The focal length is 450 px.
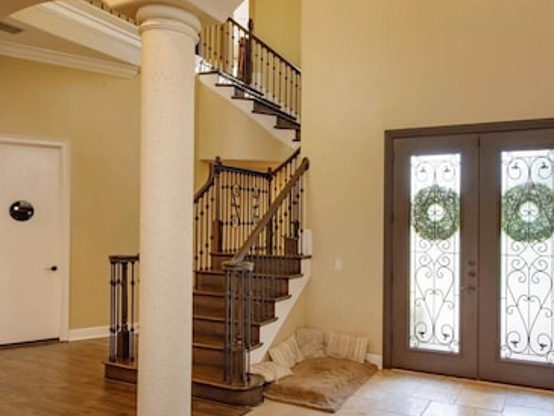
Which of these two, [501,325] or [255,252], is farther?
[255,252]

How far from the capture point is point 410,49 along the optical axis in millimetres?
4561

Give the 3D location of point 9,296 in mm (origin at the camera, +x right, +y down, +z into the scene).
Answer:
(-3079, 1072, 5847)

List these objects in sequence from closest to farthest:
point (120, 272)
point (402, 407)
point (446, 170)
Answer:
point (402, 407) → point (446, 170) → point (120, 272)

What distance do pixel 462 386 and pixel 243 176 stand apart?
3.72 meters

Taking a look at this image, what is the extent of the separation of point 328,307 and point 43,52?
4.43 metres

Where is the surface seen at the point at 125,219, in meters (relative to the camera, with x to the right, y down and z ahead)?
(-1.98, 0.18, 6.48)

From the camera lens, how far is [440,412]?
337 cm

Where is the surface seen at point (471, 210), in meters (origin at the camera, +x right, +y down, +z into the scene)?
(1.86, 0.02, 4.10)

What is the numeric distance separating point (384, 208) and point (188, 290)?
261 cm

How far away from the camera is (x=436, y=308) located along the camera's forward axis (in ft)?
14.0

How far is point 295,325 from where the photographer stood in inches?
190

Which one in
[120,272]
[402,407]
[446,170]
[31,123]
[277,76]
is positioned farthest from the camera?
[277,76]

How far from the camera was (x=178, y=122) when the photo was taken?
2543 mm

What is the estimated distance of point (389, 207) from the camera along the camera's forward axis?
179 inches

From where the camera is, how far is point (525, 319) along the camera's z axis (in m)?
3.80

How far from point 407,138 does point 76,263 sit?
14.3 ft

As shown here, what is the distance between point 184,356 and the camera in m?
2.54

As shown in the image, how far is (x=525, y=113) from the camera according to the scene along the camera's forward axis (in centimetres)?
391

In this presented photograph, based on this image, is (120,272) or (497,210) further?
(120,272)

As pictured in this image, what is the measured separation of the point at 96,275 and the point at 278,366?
3130 millimetres

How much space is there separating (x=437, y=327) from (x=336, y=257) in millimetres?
1303
